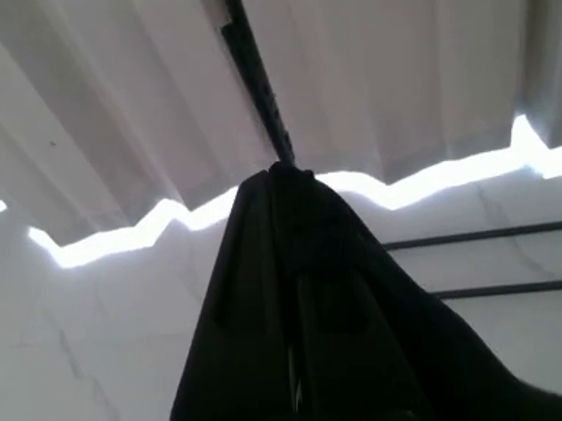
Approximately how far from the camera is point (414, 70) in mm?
1057

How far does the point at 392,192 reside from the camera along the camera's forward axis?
129.2 centimetres

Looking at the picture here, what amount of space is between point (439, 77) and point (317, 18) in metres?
0.311

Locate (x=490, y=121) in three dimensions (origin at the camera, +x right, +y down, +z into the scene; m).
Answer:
(0.498, -0.215, 1.185)

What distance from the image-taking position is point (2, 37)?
96.3 centimetres

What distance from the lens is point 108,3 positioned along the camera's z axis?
3.101 feet

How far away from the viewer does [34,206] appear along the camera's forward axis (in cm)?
136.8

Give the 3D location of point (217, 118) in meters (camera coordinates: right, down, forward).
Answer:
(-0.164, -0.235, 1.196)

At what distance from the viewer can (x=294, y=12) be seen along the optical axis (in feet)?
3.187

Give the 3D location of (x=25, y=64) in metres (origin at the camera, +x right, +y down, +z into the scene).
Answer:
(-0.584, -0.334, 1.019)

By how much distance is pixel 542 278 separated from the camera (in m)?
1.090

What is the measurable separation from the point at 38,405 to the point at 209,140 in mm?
838

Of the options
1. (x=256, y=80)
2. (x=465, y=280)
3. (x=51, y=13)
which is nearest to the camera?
(x=256, y=80)

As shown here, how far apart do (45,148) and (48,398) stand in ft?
2.178

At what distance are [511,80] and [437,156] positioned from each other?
24.5cm

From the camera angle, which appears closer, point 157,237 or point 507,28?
point 507,28

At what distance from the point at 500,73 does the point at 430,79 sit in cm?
15.0

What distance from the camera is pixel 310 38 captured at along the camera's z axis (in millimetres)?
1016

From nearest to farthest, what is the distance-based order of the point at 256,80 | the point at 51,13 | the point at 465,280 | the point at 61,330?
the point at 256,80 → the point at 51,13 → the point at 465,280 → the point at 61,330

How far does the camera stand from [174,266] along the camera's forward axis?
4.355 feet

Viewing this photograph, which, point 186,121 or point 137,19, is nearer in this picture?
point 137,19

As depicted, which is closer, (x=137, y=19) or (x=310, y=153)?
(x=137, y=19)

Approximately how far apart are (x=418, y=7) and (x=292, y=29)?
9.93 inches
